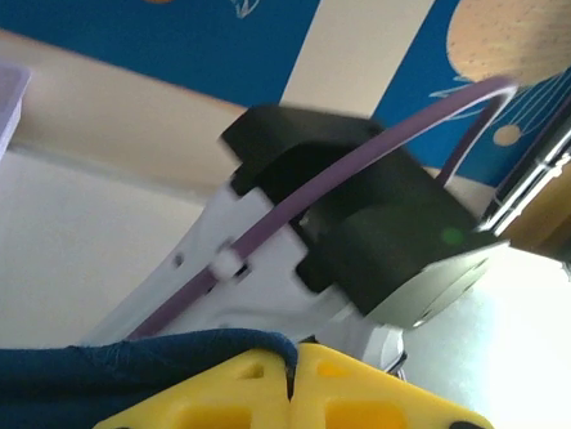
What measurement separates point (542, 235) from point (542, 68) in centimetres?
51.4

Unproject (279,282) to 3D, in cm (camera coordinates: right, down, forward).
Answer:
(-0.2, 2.4, 18.0)

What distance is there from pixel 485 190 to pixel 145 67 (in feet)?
1.717

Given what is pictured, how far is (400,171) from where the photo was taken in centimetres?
23.2

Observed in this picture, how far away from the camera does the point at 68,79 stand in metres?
0.658

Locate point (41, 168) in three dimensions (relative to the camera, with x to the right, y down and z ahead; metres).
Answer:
(-0.317, -0.060, 0.651)

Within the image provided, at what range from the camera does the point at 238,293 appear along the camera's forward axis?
18.5 cm

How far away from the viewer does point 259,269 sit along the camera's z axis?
0.603 ft

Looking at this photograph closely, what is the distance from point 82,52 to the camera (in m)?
0.631

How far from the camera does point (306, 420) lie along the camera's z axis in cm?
6.7

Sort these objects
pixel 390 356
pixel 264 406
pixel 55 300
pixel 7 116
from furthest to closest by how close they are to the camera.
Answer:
pixel 7 116, pixel 55 300, pixel 390 356, pixel 264 406

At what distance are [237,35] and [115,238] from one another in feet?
0.950

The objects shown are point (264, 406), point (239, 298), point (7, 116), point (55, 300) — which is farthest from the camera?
point (7, 116)

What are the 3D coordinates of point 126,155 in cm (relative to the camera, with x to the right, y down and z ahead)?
(-23.4, -8.7, 74.0)

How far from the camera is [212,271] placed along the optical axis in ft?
0.615

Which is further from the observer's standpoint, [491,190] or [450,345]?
[491,190]

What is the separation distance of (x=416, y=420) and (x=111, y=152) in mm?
734

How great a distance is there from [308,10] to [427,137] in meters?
0.236

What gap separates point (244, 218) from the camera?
0.624 feet

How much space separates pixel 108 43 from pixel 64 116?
139 millimetres

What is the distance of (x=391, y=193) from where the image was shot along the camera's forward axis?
0.220m

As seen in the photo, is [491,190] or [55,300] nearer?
[55,300]

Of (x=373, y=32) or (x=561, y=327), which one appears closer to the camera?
(x=373, y=32)
